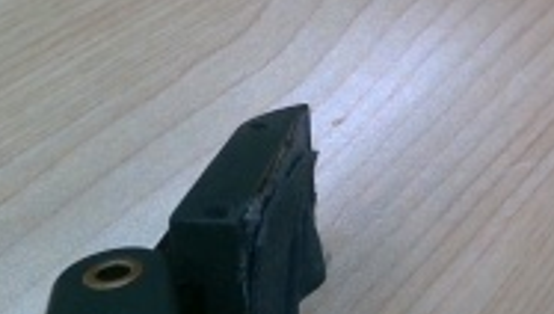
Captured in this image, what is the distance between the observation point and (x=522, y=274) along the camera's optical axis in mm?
137

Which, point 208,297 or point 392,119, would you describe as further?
point 392,119

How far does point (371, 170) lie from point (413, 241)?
0.02 meters

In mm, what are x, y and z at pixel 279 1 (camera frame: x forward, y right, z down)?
(162, 1, -39)

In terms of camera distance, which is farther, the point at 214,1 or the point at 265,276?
the point at 214,1

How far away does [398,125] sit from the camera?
0.493 ft

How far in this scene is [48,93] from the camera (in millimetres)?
152

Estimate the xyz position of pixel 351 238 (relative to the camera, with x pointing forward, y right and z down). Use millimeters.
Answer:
(140, 16, 18)

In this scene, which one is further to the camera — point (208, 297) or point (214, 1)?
point (214, 1)

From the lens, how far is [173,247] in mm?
76

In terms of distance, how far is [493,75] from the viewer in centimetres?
15.6

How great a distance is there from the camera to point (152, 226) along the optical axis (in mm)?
141

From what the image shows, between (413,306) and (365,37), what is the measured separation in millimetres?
67

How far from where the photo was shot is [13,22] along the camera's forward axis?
0.16 m

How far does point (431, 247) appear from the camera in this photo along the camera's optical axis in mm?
139

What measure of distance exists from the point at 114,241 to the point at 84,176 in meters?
0.02

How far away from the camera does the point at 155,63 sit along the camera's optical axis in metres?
0.15

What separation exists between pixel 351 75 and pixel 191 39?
1.50 inches

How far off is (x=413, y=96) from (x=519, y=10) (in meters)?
0.04

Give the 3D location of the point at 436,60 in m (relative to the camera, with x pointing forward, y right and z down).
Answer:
(0.157, 0.040, -0.024)

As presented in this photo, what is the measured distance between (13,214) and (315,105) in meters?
0.07
